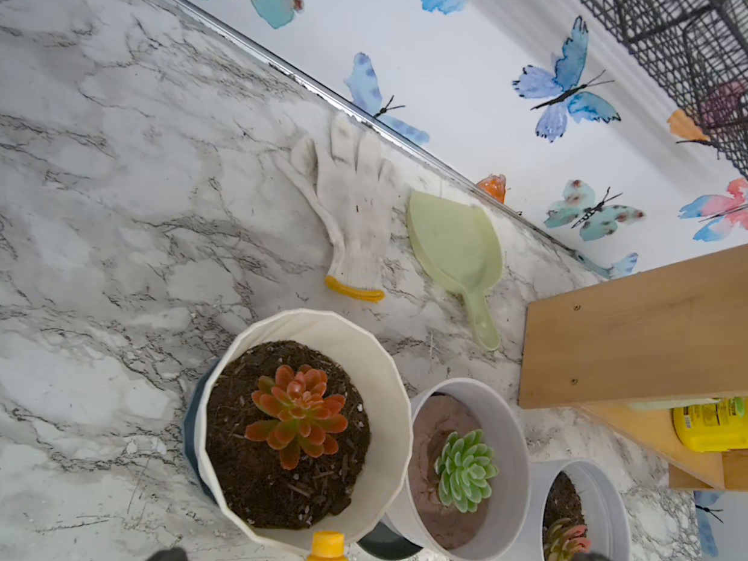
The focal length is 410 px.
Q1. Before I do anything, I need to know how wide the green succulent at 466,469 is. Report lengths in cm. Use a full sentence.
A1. To fit around the green succulent at 466,469, the fingers should spread 5.0 cm.

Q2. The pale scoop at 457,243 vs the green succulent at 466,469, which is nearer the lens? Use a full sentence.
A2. The nearer to the camera, of the pale scoop at 457,243 and the green succulent at 466,469, is the green succulent.

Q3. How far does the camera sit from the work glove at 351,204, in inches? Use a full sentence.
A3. Along the camera's viewing axis, the work glove at 351,204 is 17.8 in out.

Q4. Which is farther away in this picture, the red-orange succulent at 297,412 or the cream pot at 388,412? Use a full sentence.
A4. In this photo, of the red-orange succulent at 297,412 and the cream pot at 388,412, the more distant one is the cream pot.

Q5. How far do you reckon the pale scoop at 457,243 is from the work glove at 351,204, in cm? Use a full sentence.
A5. The real-world distance between the pale scoop at 457,243 and the work glove at 351,204 is approximately 15.8 cm.

